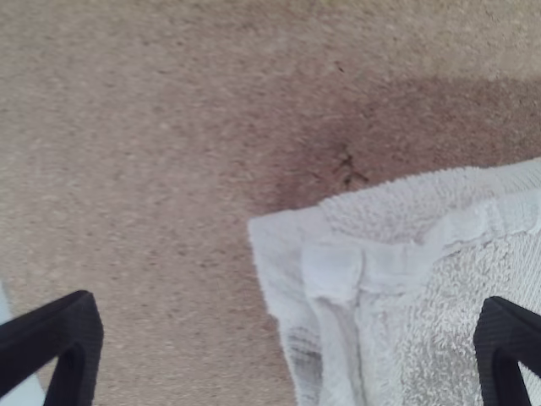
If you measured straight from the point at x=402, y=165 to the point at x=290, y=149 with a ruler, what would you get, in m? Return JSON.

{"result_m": 0.031}

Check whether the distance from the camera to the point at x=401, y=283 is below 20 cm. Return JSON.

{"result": true}

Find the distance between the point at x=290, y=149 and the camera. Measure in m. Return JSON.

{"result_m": 0.122}

